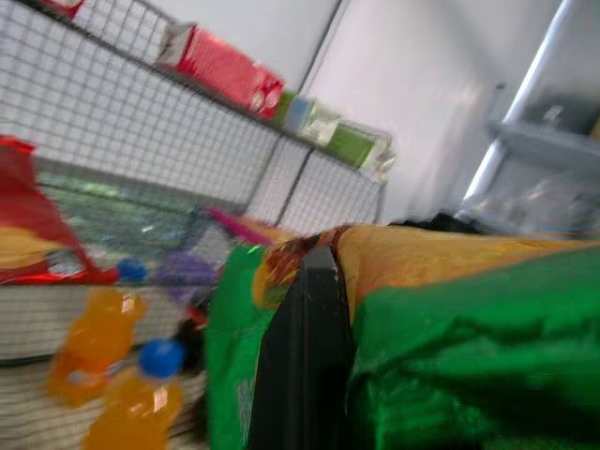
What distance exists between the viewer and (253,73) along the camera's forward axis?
0.34 metres

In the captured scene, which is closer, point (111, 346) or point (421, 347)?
point (421, 347)

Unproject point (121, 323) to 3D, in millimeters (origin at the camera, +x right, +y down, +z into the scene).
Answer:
(-173, 93, 355)

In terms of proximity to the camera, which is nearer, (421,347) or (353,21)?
(421,347)

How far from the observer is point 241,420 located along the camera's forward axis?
0.337ft

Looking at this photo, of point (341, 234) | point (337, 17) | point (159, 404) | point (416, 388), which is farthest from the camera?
point (337, 17)

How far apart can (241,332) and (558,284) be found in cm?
8.8

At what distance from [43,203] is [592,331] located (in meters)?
0.30

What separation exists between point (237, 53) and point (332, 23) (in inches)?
29.78

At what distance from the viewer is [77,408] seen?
368 mm

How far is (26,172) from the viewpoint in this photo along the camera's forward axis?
0.28 meters

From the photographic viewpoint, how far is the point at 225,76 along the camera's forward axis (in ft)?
1.07

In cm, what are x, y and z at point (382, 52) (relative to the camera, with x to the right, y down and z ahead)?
(24.2, -51.3, 107.5)

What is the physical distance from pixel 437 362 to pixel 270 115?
0.34 meters

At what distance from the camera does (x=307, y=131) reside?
38.4cm

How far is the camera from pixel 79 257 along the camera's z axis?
0.21m

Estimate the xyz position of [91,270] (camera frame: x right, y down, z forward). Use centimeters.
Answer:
(-11.6, 2.4, 20.3)

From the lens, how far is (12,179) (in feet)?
0.85

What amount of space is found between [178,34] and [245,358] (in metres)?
0.31

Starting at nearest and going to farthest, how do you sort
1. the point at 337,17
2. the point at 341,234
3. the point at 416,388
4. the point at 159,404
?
the point at 416,388 < the point at 341,234 < the point at 159,404 < the point at 337,17

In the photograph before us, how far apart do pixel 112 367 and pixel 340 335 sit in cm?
37.3

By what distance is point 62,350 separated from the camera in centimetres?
35.5

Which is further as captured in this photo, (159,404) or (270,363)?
(159,404)
